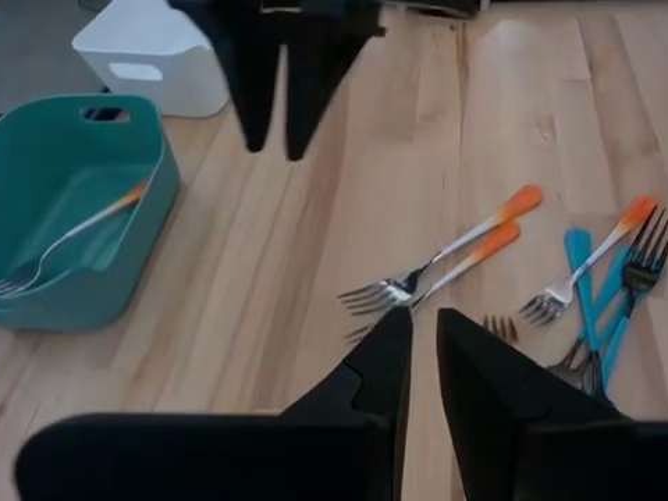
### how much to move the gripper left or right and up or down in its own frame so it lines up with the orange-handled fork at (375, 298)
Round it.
Left: 2 centimeters / down: 9 centimeters.

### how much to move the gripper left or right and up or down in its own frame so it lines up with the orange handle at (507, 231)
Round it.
Right: 9 centimeters / down: 5 centimeters.

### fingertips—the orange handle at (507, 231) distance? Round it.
~28 centimeters.

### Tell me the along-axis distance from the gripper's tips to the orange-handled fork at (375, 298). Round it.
~22 centimeters.

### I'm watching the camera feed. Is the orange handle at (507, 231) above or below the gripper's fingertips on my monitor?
Above.

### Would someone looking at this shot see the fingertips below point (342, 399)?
No.

